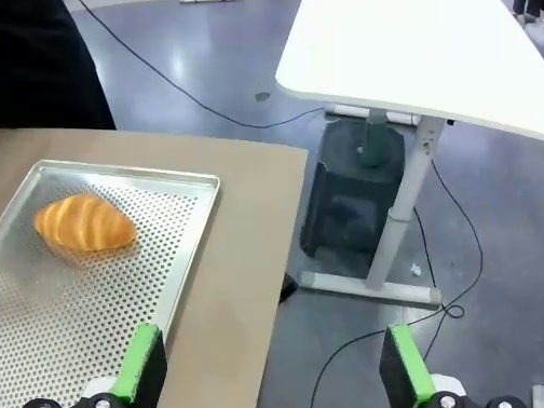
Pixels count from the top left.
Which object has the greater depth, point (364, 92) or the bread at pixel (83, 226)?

Point (364, 92) is more distant.

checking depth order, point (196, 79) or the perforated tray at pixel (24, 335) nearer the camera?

The perforated tray at pixel (24, 335) is nearer.

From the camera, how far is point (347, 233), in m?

1.413 m.

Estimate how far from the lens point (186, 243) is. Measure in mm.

That's 437 mm.

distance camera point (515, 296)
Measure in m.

Point (515, 296) sits about 1.285 m away.

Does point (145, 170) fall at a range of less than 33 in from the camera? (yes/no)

yes

